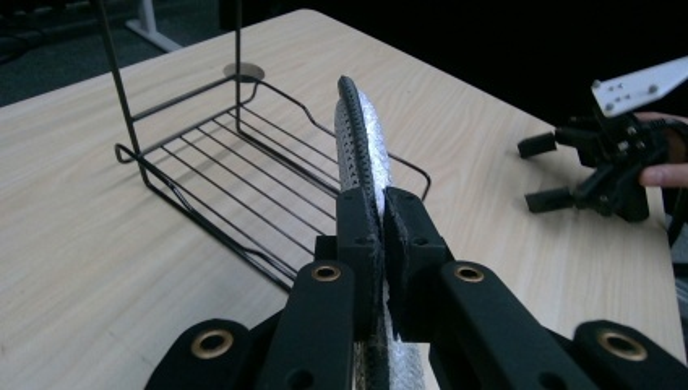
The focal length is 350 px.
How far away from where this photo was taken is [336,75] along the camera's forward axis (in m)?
0.476

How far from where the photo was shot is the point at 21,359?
19.3 centimetres

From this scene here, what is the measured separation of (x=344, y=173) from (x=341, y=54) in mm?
430

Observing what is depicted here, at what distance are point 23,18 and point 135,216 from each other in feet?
6.733

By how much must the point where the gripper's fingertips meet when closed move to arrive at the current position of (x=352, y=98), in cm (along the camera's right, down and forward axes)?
(-0.6, -5.2, 4.9)

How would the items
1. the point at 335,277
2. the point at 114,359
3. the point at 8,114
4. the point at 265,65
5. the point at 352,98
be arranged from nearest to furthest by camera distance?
the point at 335,277 < the point at 352,98 < the point at 114,359 < the point at 8,114 < the point at 265,65

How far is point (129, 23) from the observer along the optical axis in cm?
174.8

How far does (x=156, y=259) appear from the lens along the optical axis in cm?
24.8

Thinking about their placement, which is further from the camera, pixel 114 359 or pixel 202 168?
pixel 202 168

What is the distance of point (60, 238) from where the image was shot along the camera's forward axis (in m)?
0.243

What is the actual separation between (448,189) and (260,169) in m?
0.193

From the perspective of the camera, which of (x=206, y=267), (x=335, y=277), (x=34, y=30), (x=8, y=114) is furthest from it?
(x=34, y=30)

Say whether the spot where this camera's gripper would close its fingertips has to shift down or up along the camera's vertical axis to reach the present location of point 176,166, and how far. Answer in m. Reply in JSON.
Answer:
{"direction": "up", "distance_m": 0.033}

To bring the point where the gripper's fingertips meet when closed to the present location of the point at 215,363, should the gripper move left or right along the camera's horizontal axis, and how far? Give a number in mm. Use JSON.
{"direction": "left", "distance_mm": 29}

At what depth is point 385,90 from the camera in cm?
48.0

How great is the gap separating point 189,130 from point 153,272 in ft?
0.384

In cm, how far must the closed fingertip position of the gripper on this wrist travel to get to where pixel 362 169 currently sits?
2.0

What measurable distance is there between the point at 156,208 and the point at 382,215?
0.234 m

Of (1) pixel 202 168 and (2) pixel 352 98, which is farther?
(1) pixel 202 168

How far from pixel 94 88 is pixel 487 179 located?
0.428 metres

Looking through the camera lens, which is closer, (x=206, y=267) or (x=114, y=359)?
(x=114, y=359)

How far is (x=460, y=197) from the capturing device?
0.366 meters

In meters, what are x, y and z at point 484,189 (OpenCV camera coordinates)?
(0.153, -0.007, 0.383)

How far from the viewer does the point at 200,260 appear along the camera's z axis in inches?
10.01

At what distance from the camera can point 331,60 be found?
0.500 metres

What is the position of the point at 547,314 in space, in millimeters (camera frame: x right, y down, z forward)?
(169, 99, 291)

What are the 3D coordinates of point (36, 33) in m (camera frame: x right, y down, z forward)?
(-1.370, -0.720, 1.559)
